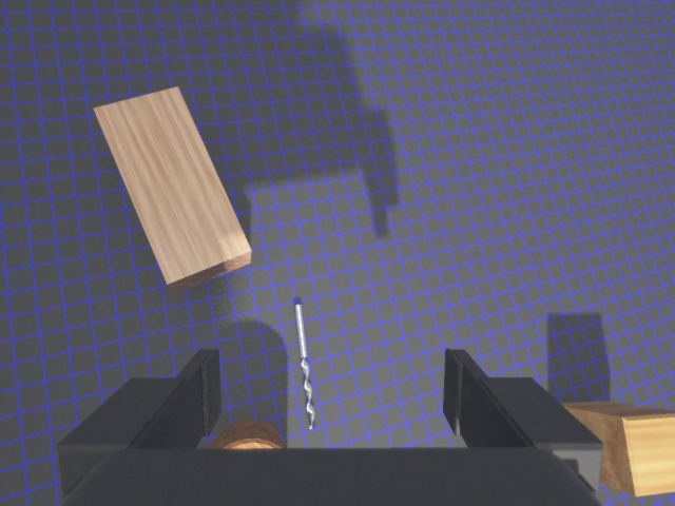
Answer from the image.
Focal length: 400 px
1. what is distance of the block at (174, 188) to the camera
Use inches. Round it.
7 in or so.
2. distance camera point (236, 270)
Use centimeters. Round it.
I'd estimate 21 cm.
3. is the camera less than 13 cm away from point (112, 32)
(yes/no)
no
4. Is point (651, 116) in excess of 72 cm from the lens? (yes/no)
no
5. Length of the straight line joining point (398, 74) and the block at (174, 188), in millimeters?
roughly 163 mm
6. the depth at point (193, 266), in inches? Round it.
About 7 in.
